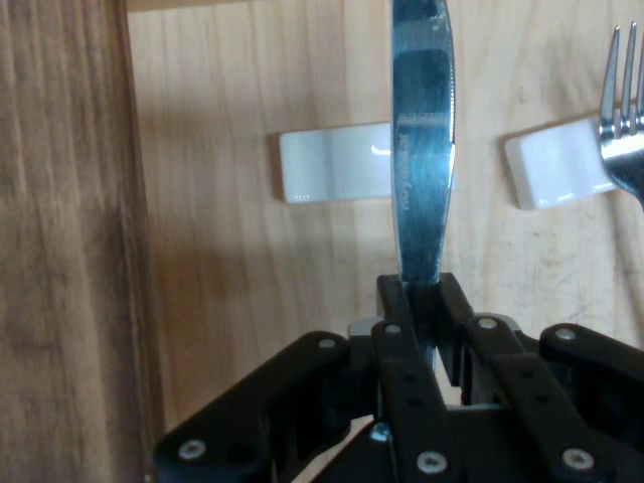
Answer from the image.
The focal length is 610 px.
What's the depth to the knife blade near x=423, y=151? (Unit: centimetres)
17.5
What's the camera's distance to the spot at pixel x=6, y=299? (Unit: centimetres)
17.5
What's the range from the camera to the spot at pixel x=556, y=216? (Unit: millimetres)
264
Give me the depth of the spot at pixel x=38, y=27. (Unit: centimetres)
16.8
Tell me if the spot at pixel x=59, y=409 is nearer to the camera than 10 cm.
no
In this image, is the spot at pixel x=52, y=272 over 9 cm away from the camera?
yes
